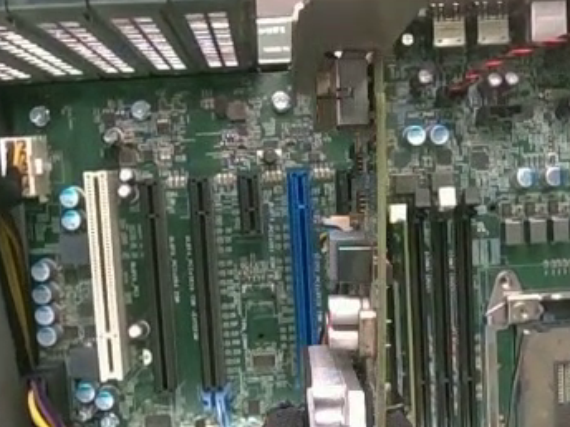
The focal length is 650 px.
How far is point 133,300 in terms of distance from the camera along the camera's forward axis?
0.277 meters

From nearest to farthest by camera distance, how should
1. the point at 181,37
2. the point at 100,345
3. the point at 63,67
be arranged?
1. the point at 181,37
2. the point at 63,67
3. the point at 100,345

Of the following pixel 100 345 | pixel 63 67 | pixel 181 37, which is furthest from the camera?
pixel 100 345

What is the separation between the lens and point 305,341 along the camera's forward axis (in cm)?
27.6

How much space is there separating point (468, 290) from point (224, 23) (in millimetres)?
155

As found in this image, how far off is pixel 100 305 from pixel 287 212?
8.6 cm

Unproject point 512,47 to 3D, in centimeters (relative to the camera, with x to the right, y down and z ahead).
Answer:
(9.4, -6.9, 26.8)

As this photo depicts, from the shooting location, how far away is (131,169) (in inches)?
10.82

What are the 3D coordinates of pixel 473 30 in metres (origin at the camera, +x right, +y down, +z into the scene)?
(0.077, -0.074, 0.266)

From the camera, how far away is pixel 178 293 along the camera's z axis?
0.911 ft

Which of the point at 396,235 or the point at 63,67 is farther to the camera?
the point at 396,235

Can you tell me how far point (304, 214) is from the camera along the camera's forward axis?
272 mm

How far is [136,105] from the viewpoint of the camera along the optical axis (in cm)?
27.4

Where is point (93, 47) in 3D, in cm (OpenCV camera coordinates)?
(-6.2, -5.4, 21.4)

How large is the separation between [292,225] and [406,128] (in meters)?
0.064

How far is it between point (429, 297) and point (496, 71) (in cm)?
9.9

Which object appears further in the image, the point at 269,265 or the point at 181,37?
the point at 269,265

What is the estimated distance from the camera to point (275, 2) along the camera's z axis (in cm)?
18.3

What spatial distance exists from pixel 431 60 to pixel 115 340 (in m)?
0.175

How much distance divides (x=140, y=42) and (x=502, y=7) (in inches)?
5.68

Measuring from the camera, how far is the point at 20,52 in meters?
0.214

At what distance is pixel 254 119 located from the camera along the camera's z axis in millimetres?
276

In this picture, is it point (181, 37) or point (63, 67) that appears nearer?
point (181, 37)
